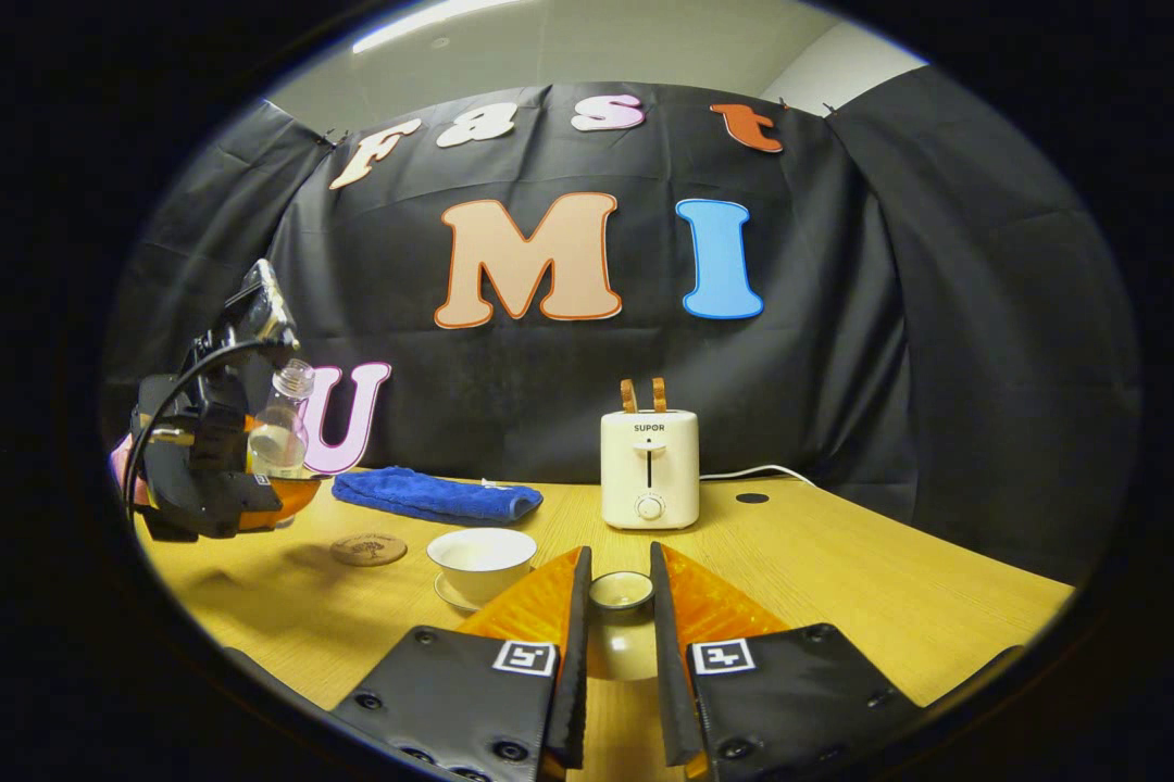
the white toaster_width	5.2in.
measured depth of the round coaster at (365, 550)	11.2in.
